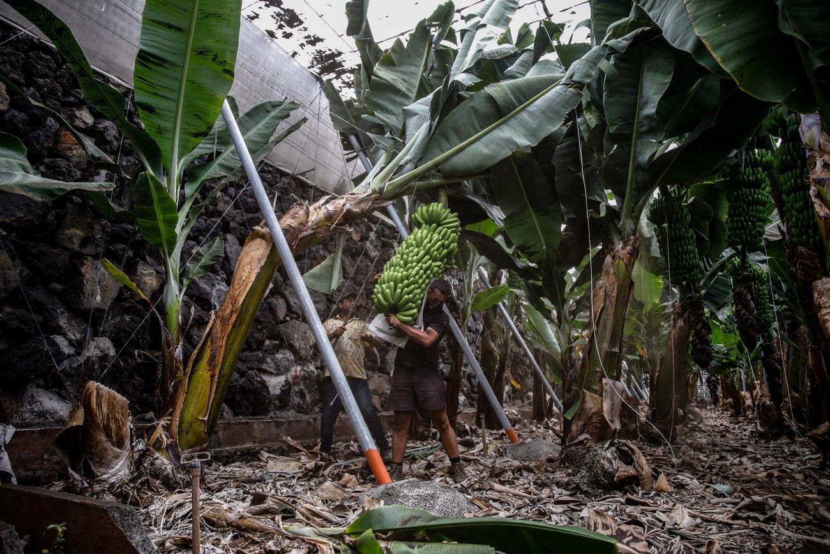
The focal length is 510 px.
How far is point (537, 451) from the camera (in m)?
3.555
